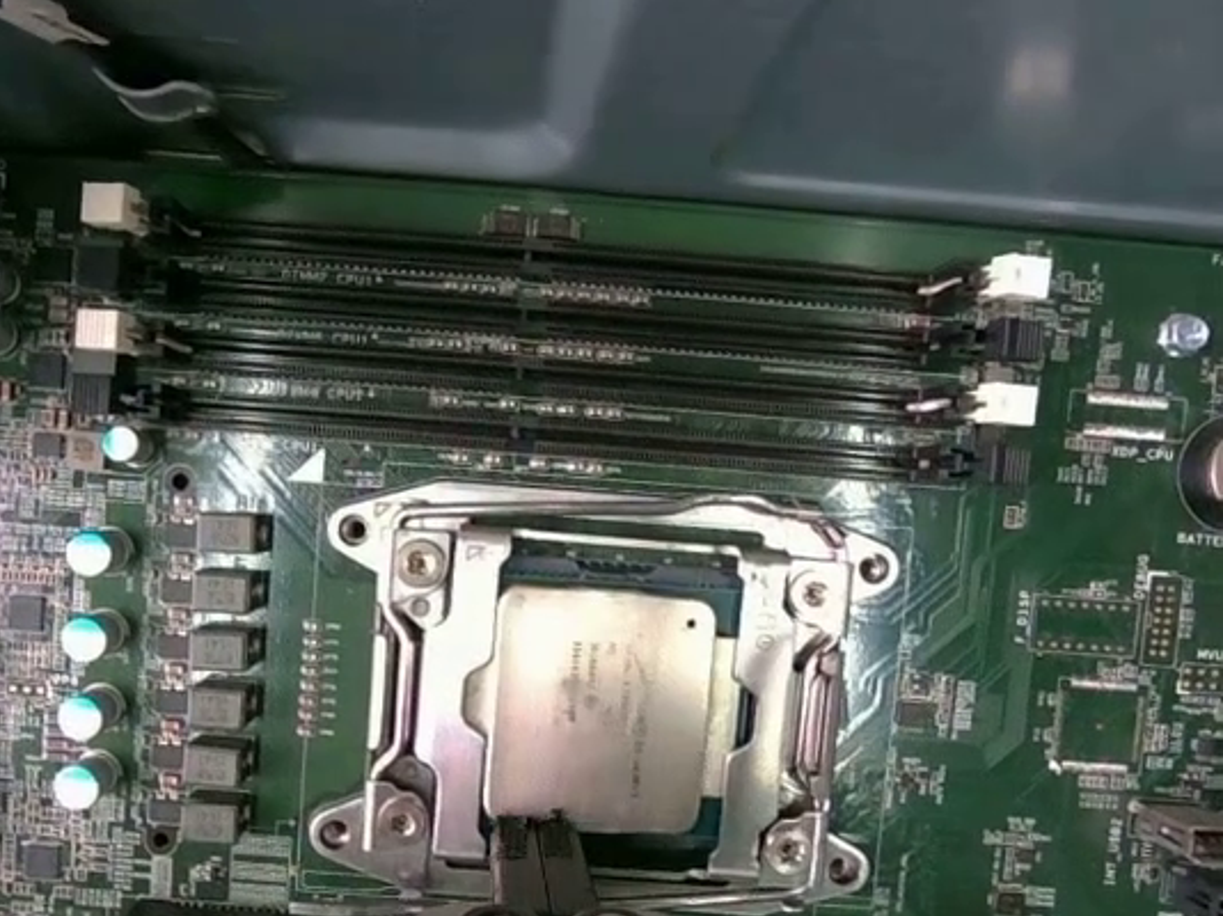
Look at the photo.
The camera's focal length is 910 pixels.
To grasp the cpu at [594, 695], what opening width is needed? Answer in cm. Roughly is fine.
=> About 4 cm.
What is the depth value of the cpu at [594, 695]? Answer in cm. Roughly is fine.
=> About 16 cm.
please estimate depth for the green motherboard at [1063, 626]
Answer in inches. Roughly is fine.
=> About 7 in.
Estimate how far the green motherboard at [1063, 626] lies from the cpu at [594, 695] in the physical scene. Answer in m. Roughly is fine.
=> About 0.09 m.
